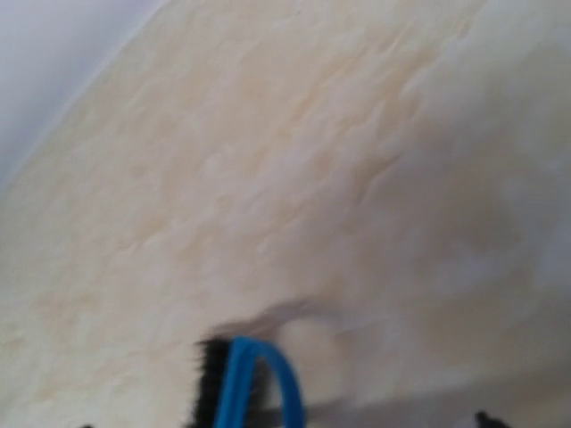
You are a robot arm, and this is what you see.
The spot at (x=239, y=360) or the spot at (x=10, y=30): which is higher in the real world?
The spot at (x=10, y=30).

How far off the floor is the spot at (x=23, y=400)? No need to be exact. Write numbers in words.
Zero inches.

